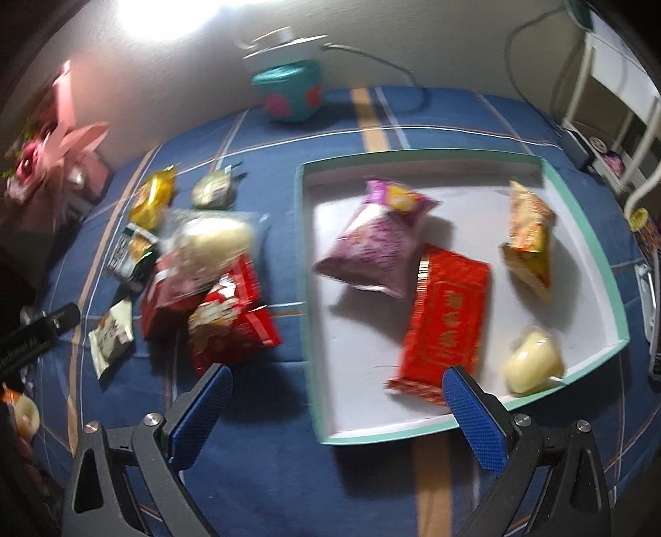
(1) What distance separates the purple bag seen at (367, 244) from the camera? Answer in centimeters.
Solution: 17.5 cm from the camera.
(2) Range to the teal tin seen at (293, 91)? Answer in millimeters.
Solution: Looks like 261 mm.
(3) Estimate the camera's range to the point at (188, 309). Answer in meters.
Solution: The depth is 0.176 m.
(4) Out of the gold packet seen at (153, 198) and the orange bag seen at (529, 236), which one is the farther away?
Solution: The gold packet sits farther back.
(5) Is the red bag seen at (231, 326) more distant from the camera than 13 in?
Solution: no
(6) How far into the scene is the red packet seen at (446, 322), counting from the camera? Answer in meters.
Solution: Its depth is about 0.169 m.
